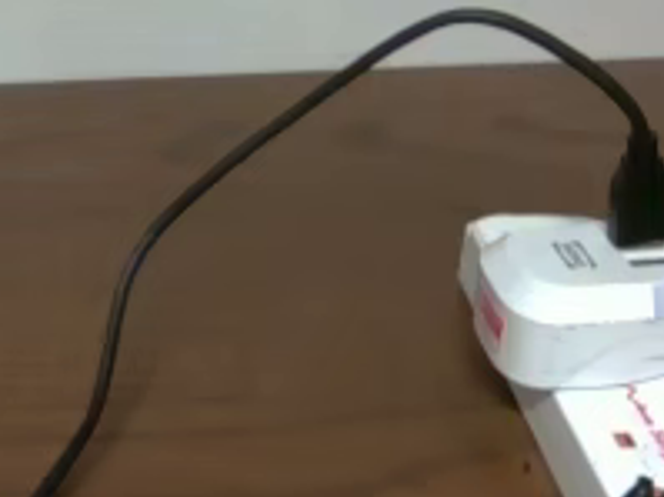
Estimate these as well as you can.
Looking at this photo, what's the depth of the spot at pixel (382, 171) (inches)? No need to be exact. 21 inches
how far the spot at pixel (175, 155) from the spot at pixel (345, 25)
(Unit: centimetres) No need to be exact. 14 centimetres
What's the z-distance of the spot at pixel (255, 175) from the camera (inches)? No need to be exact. 20 inches
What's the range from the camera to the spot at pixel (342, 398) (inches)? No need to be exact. 15 inches
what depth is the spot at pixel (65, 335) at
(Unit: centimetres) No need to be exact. 40 centimetres
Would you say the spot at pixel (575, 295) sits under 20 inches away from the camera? Yes
